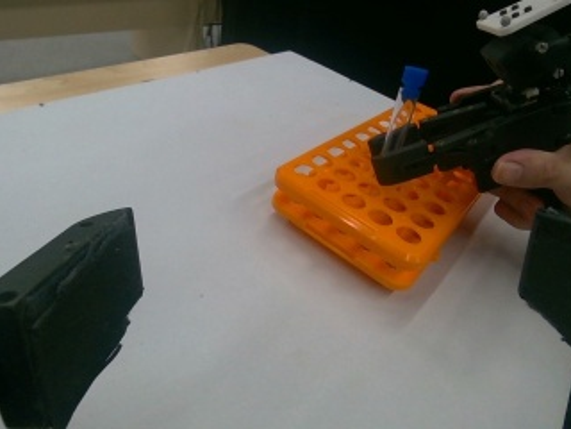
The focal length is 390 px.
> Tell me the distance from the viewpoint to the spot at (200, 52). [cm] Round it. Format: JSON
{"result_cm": 62}
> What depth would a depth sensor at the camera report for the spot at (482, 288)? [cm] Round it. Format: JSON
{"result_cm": 30}
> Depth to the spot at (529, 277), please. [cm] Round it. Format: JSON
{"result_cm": 9}
